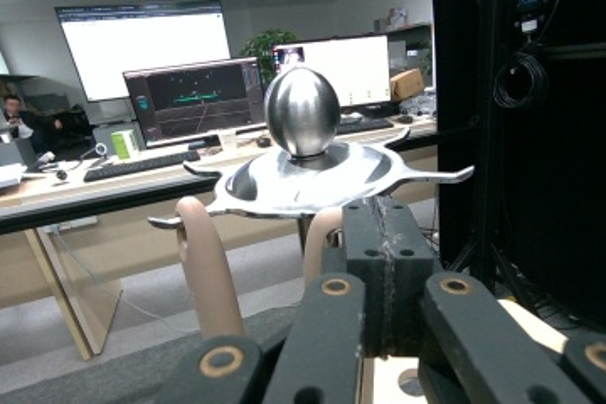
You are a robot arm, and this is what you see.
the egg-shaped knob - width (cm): 3
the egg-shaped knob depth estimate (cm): 14
